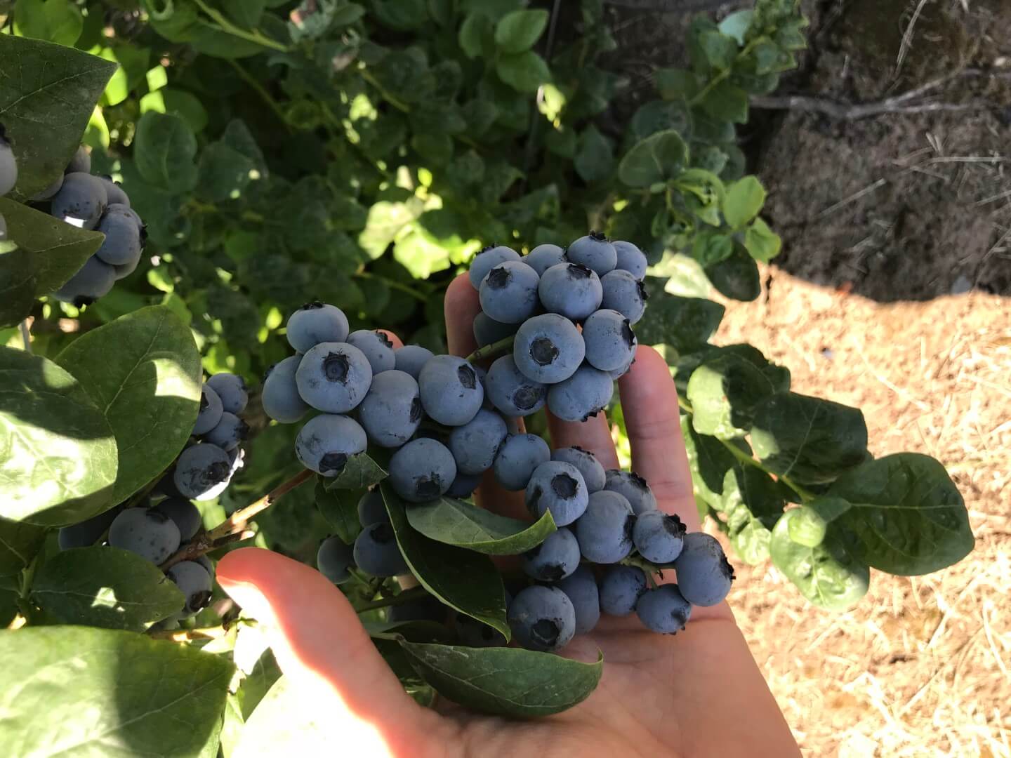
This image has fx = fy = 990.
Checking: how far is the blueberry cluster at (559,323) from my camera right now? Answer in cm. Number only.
23.6

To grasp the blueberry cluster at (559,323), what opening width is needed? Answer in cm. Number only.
4.5

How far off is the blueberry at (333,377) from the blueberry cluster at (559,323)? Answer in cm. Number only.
5.4

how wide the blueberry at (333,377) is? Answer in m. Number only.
0.018

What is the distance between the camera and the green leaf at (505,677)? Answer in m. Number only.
0.226

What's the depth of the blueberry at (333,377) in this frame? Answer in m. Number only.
0.227

